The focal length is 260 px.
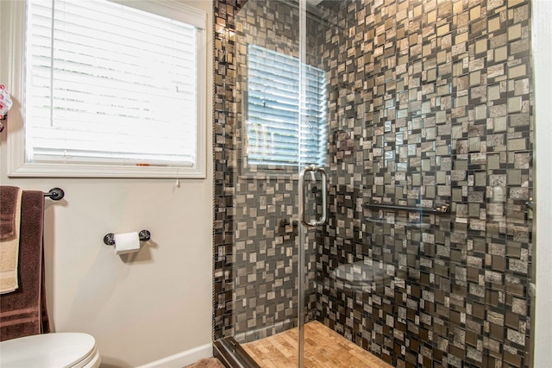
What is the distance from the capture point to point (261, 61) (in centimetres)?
185

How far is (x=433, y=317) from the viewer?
1487mm

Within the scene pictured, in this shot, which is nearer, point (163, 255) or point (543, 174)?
point (543, 174)

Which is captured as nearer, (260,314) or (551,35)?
(551,35)

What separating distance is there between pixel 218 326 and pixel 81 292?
2.86 ft

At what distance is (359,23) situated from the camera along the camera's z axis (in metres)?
1.85

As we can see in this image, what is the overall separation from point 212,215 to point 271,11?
4.79ft

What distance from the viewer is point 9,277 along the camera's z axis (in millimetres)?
1162

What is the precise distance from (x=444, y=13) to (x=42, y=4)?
6.87 feet

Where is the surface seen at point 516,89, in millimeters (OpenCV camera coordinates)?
(1060, -419, 1164)

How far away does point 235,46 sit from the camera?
6.13 feet

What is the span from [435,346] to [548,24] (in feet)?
5.07

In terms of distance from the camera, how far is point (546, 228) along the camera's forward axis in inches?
26.7

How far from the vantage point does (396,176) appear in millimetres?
1687

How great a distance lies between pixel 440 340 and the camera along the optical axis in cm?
145

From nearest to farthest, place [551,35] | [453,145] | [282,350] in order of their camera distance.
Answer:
1. [551,35]
2. [453,145]
3. [282,350]

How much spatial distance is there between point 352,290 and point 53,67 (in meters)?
2.23

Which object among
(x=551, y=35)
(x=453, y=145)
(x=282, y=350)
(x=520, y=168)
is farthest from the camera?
(x=282, y=350)

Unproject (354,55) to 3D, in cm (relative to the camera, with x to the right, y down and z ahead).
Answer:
(56, -92, 189)

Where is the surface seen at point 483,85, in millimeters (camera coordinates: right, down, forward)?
(1015, -481, 1290)

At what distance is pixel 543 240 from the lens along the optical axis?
0.69 meters

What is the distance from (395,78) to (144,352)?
2288 millimetres
